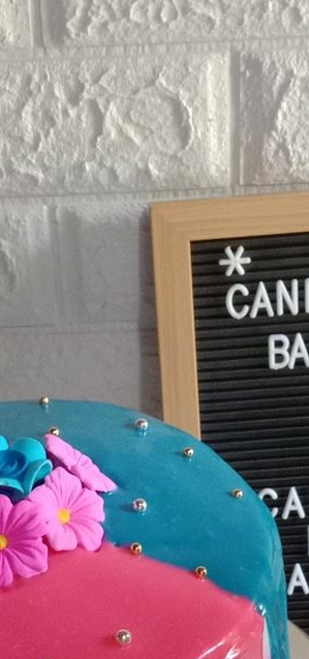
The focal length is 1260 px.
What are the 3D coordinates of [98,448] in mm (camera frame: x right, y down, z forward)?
(-37, 79, 841)

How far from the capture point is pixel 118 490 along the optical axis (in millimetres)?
792

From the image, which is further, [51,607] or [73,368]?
[73,368]

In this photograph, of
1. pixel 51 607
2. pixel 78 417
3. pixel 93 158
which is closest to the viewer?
pixel 51 607

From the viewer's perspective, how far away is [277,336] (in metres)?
1.05

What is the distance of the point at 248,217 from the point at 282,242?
0.04 m

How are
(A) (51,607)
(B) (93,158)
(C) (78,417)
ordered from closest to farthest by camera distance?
(A) (51,607) < (C) (78,417) < (B) (93,158)

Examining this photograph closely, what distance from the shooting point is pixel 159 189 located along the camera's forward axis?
3.48 ft

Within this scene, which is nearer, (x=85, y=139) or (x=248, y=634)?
(x=248, y=634)

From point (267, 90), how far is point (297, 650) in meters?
0.45

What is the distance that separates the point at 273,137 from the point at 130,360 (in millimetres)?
228

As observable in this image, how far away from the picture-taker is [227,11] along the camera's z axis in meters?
1.00

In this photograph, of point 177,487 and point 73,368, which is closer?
point 177,487

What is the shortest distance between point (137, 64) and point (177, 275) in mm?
166

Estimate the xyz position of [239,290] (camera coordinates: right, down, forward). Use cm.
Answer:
(7, -3, 104)

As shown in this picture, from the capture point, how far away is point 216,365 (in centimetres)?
106

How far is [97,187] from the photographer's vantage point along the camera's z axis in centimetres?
106

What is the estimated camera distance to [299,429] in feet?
3.51

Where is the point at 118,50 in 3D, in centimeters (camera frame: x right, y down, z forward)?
(-3, -22, 101)

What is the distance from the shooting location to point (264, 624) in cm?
74

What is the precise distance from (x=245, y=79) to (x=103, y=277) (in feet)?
0.65

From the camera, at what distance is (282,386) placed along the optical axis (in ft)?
3.48

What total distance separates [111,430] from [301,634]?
0.92ft
